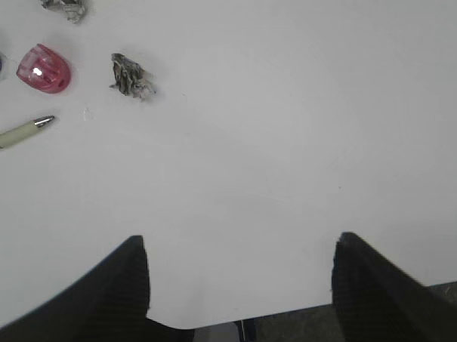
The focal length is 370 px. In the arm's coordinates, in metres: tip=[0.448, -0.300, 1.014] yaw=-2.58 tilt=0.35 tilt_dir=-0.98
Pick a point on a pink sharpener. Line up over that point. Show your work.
Pink sharpener: at (42, 69)
Spot straight below the gripper: (237, 175)
Error right in the picture ≈ -0.174 m
Error up in the picture ≈ 0.098 m
Picture right, in the arm's axes = (cos(yaw), sin(yaw)) = (cos(-2.58), sin(-2.58)) = (-0.846, -0.533)
Picture up, in the arm's axes = (-sin(yaw), cos(yaw)) = (0.533, -0.846)
Move = error right × picture right + error up × picture up = -0.174 × (-0.846, -0.533) + 0.098 × (0.533, -0.846) = (0.199, 0.010) m
New position = tip + move = (0.448, -0.300) + (0.199, 0.010) = (0.647, -0.290) m
Length of the move = √(0.199² + 0.010²) = 0.199 m
Lined up before the move (within 0.02 m)? 0.199 ≥ 0.02, so no
